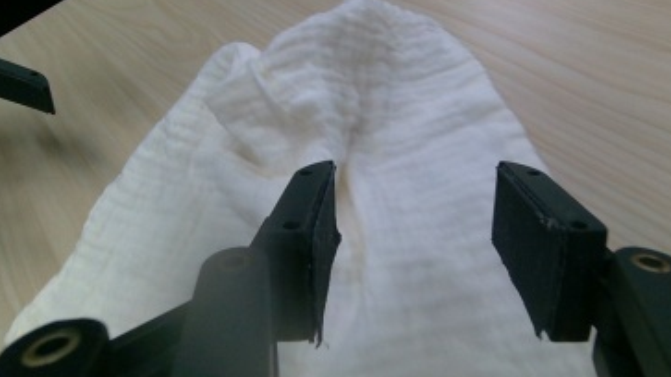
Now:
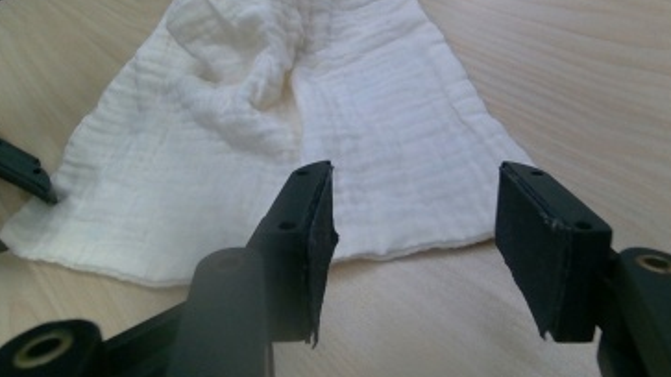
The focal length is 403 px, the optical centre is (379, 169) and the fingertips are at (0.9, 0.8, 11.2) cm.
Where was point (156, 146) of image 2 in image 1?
[187, 235]
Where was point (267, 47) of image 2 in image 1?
[321, 138]
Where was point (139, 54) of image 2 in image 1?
[170, 117]
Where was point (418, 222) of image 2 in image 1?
out of view
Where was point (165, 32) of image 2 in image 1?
[201, 95]
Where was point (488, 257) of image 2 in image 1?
out of view
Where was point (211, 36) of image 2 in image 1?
[257, 117]
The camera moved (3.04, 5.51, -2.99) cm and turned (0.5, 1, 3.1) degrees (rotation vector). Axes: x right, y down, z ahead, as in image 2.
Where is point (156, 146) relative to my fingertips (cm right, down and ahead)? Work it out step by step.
In image 1: (187, 235)
Lens distortion: small
With the camera's turn undone = (187, 235) rotated by (-0.5, -1, -3.1) degrees = (182, 250)
Disparity in y = 250 − 146 = 104 px
Pixels from centre = 250 − 169 = 81 px
Depth = (focal length × move down − pixels from centre × move ahead) ÷ disparity = (403 × 5.51 − 81 × (-2.99)) ÷ 104 = (2220.53 − (-242.19)) ÷ 104 = 2462.72 ÷ 104 = 23.7 cm
Right of the camera = (x − centre x) × depth ÷ focal length = (156 − 379) × 23.7 ÷ 403 = -13.1 cm
Down from the camera = (y − centre y) × depth ÷ focal length = (146 − 169) × 23.7 ÷ 403 = -1.4 cm
From the fingertips = (right, down, depth) − fingertips = (-13.1, -1.4, 23.7) − (0.9, 0.8, 11.2) = (-14.0, -2.2, 12.5) cm
Would the fingertips close on that exact spot? no
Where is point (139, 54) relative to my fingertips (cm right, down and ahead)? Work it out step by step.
In image 1: (170, 117)
Lens distortion: small
With the camera's turn undone = (170, 117) rotated by (-0.5, -1, -3.1) degrees = (159, 132)
Disparity in y = 132 − 54 = 78 px
Pixels from centre = 132 − 169 = -37 px
Depth = (focal length × move down − pixels from centre × move ahead) ÷ disparity = (403 × 5.51 − (-37) × (-2.99)) ÷ 78 = (2220.53 − 110.63) ÷ 78 = 2109.9 ÷ 78 = 27.1 cm
Right of the camera ≈ -16.3 cm
Down from the camera ≈ -7.8 cm
From the fingertips = (right, down, depth) − fingertips = (-16.3, -7.8, 27.1) − (0.9, 0.8, 11.2) = (-17.2, -8.6, 15.9) cm
Would the fingertips close on that exact spot? no
